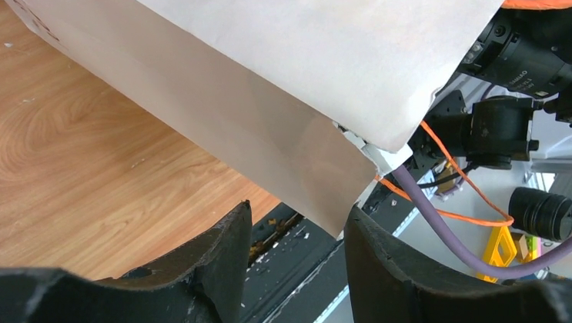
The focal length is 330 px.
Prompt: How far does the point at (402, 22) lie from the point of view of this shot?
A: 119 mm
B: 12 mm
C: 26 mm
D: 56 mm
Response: A

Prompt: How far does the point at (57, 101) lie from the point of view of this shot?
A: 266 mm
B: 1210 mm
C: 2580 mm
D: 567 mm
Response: A

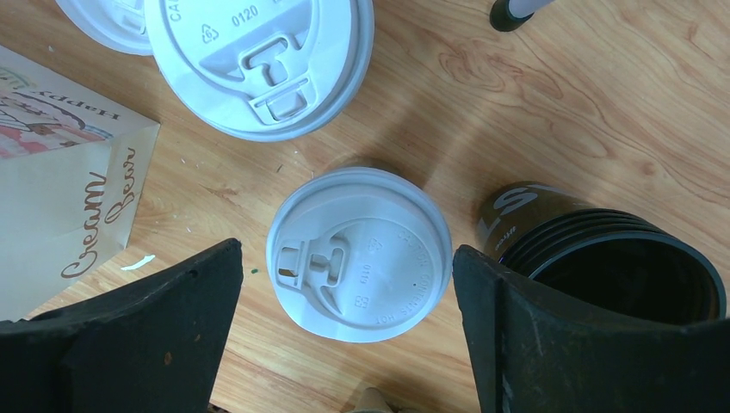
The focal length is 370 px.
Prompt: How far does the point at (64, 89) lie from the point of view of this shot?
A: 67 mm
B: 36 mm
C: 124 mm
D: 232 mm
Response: D

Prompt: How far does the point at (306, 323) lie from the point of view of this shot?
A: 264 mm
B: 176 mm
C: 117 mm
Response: B

